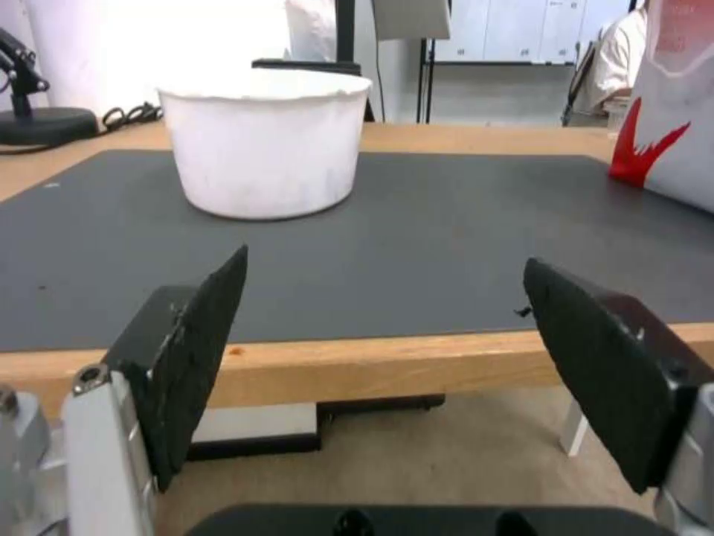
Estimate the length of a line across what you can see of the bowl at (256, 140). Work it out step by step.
Physical size ≈ 19.0 cm
Edges: (166, 127), (358, 156)
Size in the image = √((358 − 166)² + (156 − 127)²) = 194 px
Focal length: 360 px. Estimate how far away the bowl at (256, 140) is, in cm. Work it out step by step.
Distance = focal length × physical size / size in the image = 360 × 19.0 / 194 = 35.3 cm
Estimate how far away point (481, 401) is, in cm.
131.9
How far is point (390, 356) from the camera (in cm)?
23.1
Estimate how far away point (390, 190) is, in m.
0.444
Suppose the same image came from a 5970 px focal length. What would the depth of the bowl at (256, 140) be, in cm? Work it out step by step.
Distance = focal length × physical size / size in the image = 5970 × 19.0 / 194 = 584.7 cm
